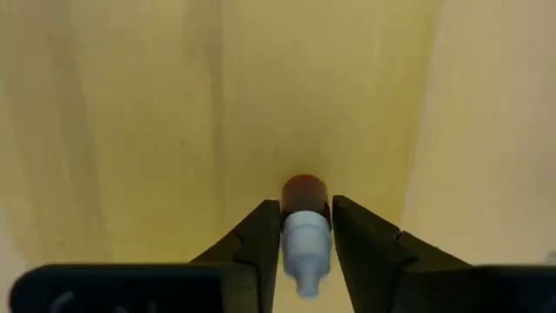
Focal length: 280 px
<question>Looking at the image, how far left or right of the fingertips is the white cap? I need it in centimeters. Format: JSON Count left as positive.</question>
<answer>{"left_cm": 0.2}</answer>
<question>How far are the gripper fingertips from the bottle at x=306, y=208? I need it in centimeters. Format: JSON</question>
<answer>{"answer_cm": 1.2}</answer>
